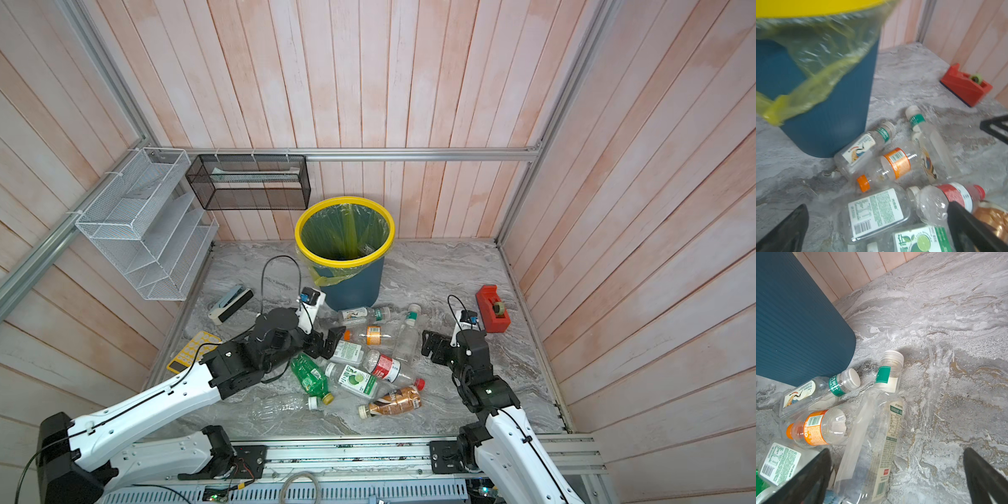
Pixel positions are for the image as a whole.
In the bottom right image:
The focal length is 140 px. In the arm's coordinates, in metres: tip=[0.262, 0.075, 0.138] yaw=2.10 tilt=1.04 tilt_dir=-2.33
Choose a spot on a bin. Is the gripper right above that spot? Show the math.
Bin: at (770, 317)
Going straight down, the gripper lands at: (933, 457)
Offset right in the image ≈ -0.175 m
Offset up in the image ≈ 0.165 m
Image right, in the arm's axes = (cos(yaw), sin(yaw)) = (cos(2.10), sin(2.10)) = (-0.505, 0.863)
Image up, in the arm's axes = (-sin(yaw), cos(yaw)) = (-0.863, -0.505)
Move = offset right × image right + offset up × image up = -0.175 × (-0.505, 0.863) + 0.165 × (-0.863, -0.505) = (-0.054, -0.234) m
New position = tip + move = (0.262, 0.075) + (-0.054, -0.234) = (0.208, -0.159) m
Length of the move = √((-0.054)² + (-0.234)²) = 0.240 m
Lined up (within 0.02 m)? 0.240 ≥ 0.02, so no
